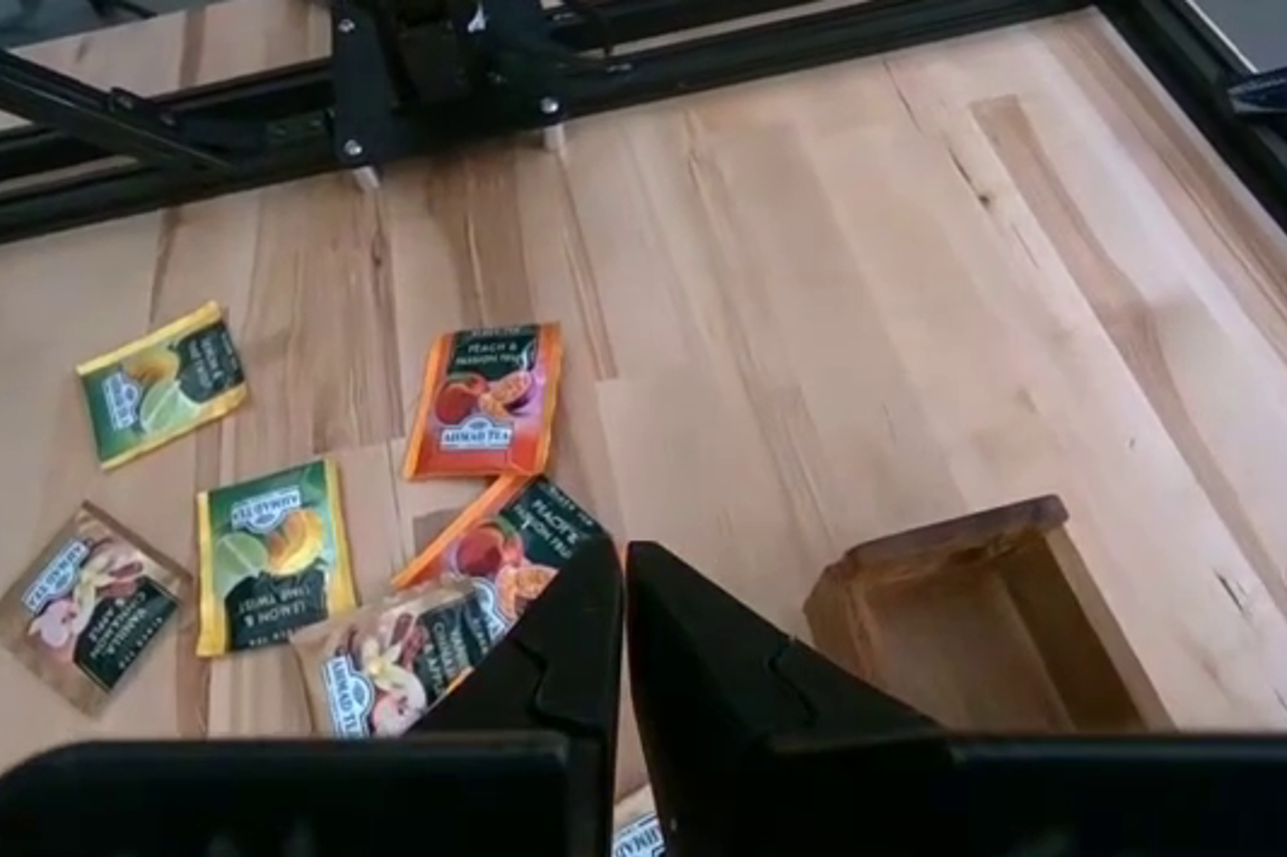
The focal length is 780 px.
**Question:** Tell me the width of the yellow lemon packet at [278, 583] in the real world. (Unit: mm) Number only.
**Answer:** 64

